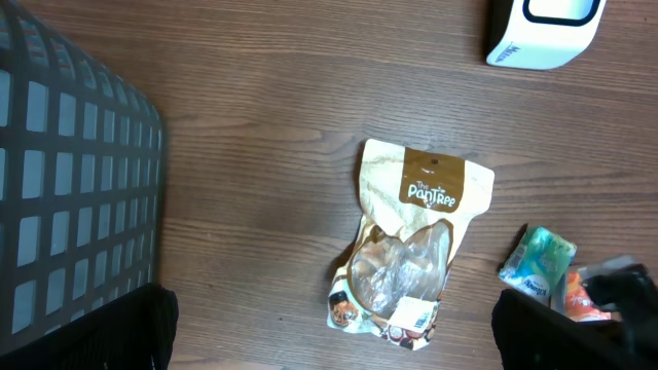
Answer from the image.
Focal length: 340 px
Q1. If the camera had to dodge the grey basket at (x=83, y=134), which way should it dodge, right or left?
A1. right

Q2. In the camera's view, would moving the gripper a little to the right bring it sideways nearer to the barcode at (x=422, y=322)?
A2. yes

Q3. If the gripper moved a little to the left in this view, would it get closer to the barcode?
A3. no

